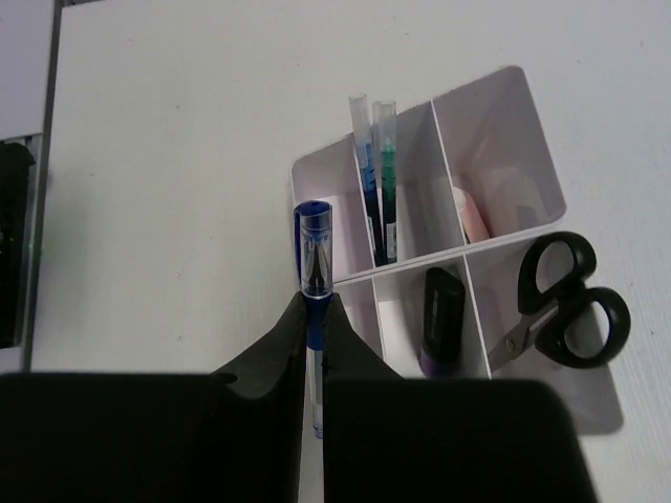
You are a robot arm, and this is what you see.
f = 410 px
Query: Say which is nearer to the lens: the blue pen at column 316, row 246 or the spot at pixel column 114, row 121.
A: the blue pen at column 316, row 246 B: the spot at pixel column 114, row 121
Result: A: the blue pen at column 316, row 246
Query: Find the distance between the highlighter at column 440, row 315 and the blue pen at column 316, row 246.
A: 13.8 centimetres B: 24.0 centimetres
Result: A: 13.8 centimetres
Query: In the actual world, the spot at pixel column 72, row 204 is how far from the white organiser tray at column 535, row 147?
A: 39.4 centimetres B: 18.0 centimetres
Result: A: 39.4 centimetres
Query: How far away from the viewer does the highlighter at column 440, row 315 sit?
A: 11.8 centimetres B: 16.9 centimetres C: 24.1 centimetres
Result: C: 24.1 centimetres
